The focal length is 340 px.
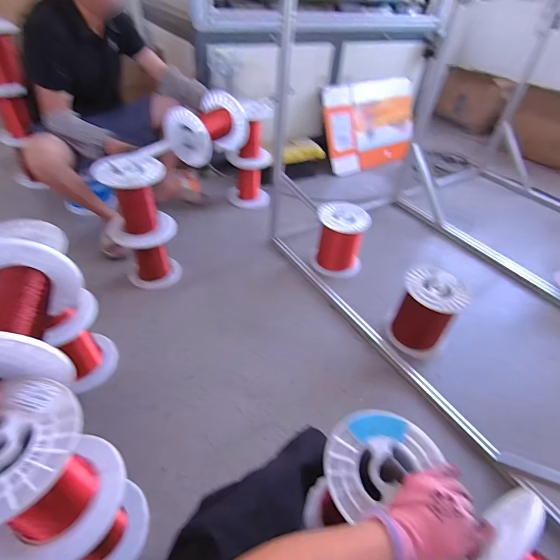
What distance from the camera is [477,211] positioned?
2.32 m

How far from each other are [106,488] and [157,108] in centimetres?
135.9

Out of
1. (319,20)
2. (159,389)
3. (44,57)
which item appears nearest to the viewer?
(159,389)

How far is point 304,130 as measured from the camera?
197.4 cm

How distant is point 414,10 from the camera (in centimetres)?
198.4

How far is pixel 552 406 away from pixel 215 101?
5.590 feet

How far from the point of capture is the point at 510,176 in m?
2.10

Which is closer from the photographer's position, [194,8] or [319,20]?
[194,8]

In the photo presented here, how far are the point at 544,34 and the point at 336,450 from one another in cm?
231.9

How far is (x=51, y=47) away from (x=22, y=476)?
126.4 centimetres

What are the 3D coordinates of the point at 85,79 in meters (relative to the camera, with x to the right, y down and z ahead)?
(-0.698, -0.718, 1.219)

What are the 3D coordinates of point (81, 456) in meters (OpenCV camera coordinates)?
(-0.357, 0.317, 0.613)

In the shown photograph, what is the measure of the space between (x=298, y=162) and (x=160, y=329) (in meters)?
1.31

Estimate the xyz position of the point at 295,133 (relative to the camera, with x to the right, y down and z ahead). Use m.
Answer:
(0.092, -0.858, 1.988)

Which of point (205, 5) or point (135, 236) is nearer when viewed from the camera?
point (135, 236)

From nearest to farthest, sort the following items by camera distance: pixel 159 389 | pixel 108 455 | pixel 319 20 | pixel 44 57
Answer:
pixel 108 455
pixel 159 389
pixel 44 57
pixel 319 20

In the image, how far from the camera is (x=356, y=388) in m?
1.07

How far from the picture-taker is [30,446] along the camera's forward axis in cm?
45.4

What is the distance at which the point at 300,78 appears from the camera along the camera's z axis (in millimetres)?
1843

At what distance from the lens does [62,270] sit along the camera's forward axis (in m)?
0.67

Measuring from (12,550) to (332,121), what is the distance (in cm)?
202.4

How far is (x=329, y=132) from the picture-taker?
6.335 ft
